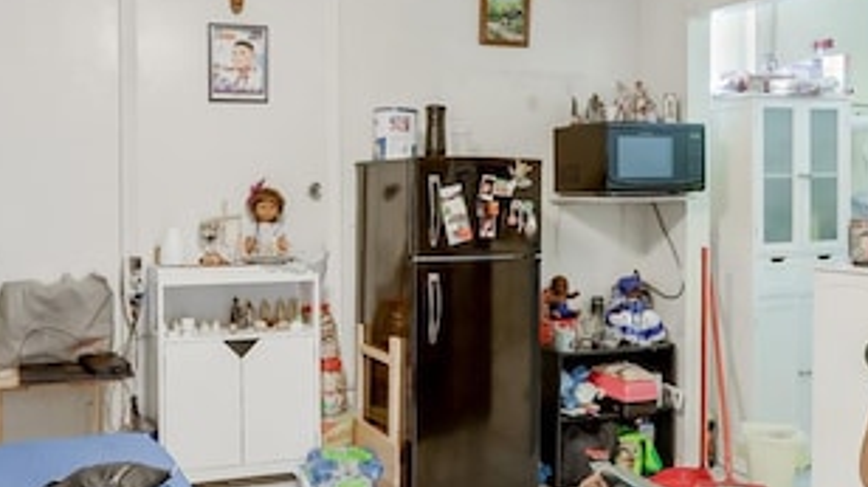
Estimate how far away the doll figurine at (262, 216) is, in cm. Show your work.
Edge pixels: (262, 180), (262, 262)
Real size: about 37.6 cm
Size in the image = 262 - 180 = 82 px
Focal length: about 860 px
Depth = focal length * real size / size in the image = 860 * 37.6 / 82 = 394.3 cm
